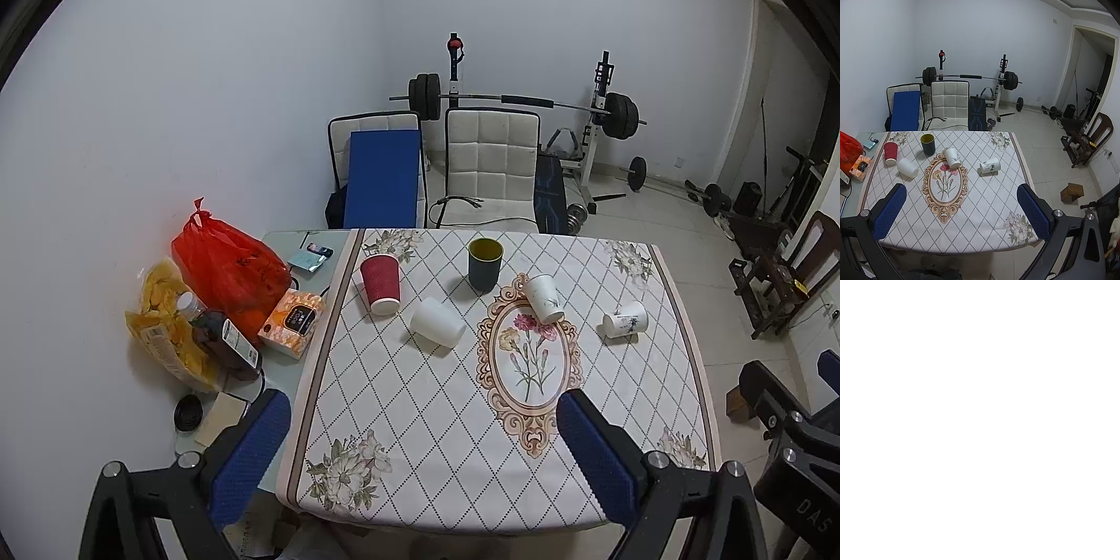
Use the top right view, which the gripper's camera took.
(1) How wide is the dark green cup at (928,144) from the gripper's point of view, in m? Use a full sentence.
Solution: Measured across, the dark green cup at (928,144) comes to 0.072 meters.
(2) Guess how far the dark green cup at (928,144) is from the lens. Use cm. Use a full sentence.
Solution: The distance from the camera to the dark green cup at (928,144) is 67.1 centimeters.
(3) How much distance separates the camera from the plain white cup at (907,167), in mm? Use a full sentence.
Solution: Relative to the camera, the plain white cup at (907,167) sits at a depth of 607 millimeters.
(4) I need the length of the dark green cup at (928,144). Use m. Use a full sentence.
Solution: Physically, the dark green cup at (928,144) is about 0.127 meters in length.
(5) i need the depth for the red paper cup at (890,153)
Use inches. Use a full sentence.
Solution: The distance between the lens and the red paper cup at (890,153) is 25.8 inches.
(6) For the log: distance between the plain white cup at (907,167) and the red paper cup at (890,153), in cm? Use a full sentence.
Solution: The distance from the plain white cup at (907,167) to the red paper cup at (890,153) is 15.1 centimeters.
